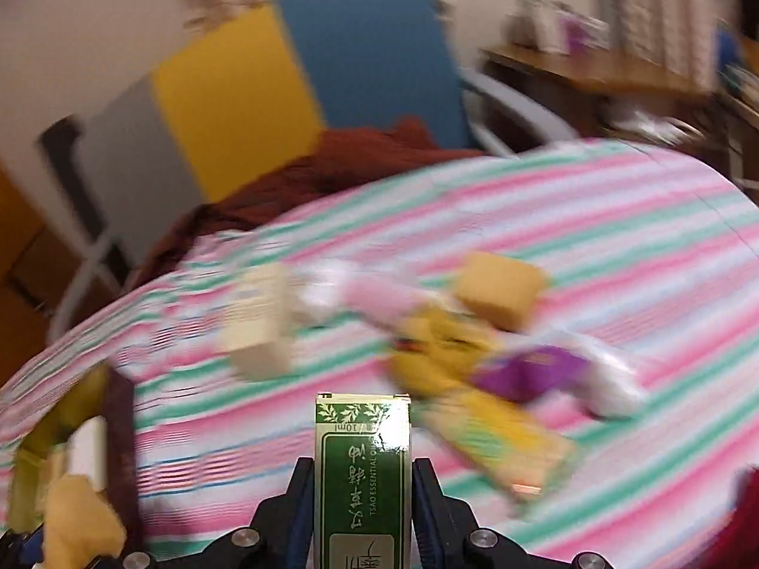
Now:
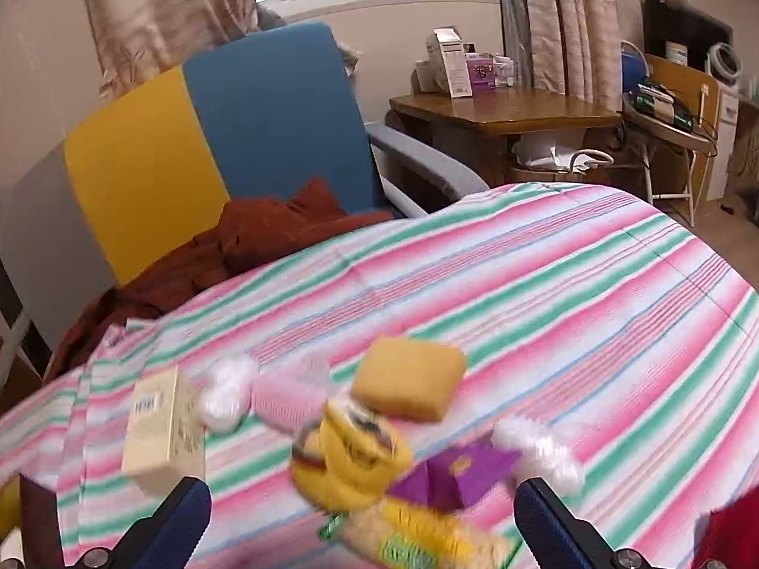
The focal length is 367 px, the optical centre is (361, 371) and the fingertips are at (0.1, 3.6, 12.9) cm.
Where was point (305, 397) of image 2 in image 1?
[403, 296]
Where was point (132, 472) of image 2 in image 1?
[232, 353]
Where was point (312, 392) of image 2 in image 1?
[410, 292]
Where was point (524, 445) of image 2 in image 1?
[595, 357]
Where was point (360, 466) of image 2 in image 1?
[457, 351]
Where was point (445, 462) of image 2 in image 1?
[525, 355]
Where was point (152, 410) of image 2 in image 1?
[255, 298]
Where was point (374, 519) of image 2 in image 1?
[460, 405]
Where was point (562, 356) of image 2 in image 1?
[634, 297]
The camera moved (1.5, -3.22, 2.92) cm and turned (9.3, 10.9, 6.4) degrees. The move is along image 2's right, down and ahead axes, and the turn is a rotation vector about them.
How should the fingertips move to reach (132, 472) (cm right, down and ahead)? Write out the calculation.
Same point in image 1: (232, 353)
Lens distortion: too large to triangulate
Depth ≈ 22.6 cm
Right of the camera ≈ -17.0 cm
Down from the camera ≈ 7.5 cm
Offset = (right, down, depth) − fingertips = (-17.0, 7.5, 22.6) − (0.1, 3.6, 12.9) = (-17.1, 3.9, 9.7) cm
Would the fingertips close on that exact spot? no
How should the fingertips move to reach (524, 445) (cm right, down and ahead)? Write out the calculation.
Same point in image 1: (595, 357)
Lens distortion: too large to triangulate
Depth ≈ 20.1 cm
Right of the camera ≈ 9.8 cm
Down from the camera ≈ 4.4 cm
Offset = (right, down, depth) − fingertips = (9.8, 4.4, 20.1) − (0.1, 3.6, 12.9) = (9.7, 0.8, 7.2) cm
Would the fingertips close on that exact spot? no
